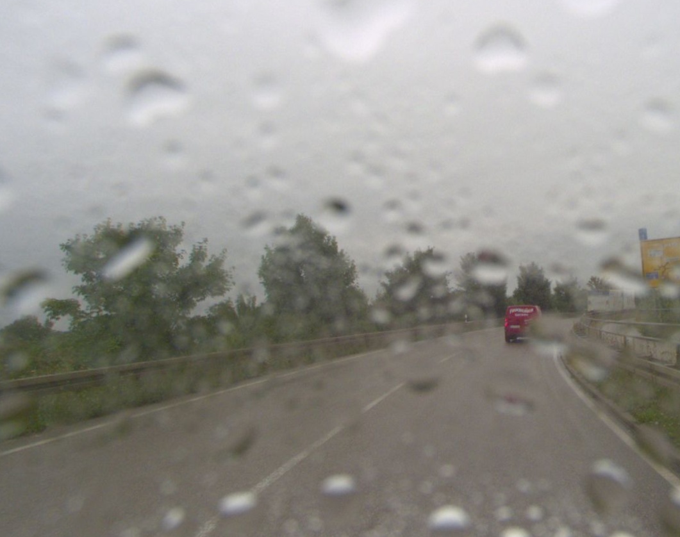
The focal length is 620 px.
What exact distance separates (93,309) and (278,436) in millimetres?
13460

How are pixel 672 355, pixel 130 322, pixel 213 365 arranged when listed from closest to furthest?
pixel 672 355
pixel 213 365
pixel 130 322

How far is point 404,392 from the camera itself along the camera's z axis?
40.0 ft

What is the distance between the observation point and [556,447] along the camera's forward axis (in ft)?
22.1

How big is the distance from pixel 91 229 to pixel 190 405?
30.2 ft

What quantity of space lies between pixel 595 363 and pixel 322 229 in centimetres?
2072

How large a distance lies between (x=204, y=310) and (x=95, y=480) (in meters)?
13.5

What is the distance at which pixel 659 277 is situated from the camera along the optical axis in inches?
1748

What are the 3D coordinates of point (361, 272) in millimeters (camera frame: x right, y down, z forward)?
(1360, 189, 33699)

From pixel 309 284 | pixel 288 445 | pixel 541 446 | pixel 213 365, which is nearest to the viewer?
pixel 541 446

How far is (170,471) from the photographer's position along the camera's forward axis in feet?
21.0

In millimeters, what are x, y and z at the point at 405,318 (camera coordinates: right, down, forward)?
(5172, 3736, 46688)

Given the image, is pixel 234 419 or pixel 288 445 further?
pixel 234 419

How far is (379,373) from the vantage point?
15.9 metres

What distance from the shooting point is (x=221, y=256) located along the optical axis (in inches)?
821

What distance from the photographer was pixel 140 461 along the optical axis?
7.03m

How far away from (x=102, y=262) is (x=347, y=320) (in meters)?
15.1

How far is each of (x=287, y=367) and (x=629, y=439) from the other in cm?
1329

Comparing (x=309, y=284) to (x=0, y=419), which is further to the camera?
(x=309, y=284)

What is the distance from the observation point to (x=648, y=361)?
1029 cm

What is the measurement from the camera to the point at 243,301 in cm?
3075

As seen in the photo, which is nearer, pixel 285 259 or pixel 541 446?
pixel 541 446

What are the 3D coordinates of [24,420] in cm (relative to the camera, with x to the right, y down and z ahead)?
(-429, 212, 941)
